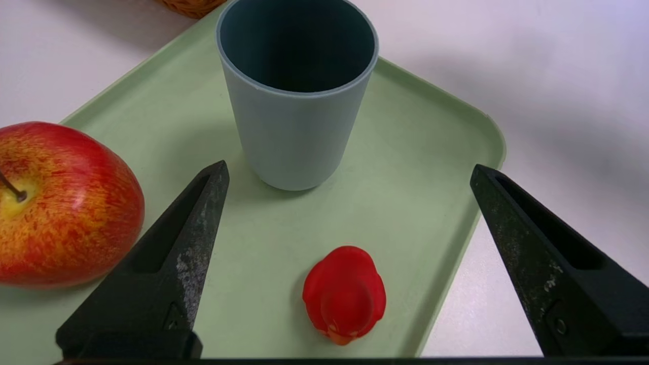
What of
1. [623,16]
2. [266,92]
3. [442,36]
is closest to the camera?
[266,92]

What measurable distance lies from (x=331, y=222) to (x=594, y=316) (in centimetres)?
15.9

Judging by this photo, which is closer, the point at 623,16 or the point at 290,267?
the point at 290,267

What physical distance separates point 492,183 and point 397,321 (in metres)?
0.119

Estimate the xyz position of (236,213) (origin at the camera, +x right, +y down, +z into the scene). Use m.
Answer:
(-0.057, 0.019, 0.213)

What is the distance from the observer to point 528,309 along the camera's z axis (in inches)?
3.48

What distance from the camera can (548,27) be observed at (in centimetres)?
34.1

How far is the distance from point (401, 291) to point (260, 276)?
8.7 centimetres

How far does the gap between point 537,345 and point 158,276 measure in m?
0.222

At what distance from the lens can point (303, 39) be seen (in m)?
0.180

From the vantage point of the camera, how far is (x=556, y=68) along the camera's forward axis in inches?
12.30

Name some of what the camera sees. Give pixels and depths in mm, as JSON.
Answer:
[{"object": "apple", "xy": [60, 203], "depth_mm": 138}, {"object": "blue-grey cup", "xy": [294, 102], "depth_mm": 131}, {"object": "duck", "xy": [345, 294], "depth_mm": 155}]

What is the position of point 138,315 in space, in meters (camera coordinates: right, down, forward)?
(-0.036, 0.025, 0.063)

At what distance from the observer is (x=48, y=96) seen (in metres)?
0.243

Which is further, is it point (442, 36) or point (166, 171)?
point (442, 36)

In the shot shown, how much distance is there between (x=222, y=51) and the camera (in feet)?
0.436

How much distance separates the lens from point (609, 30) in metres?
0.347

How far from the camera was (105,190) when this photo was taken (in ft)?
0.491
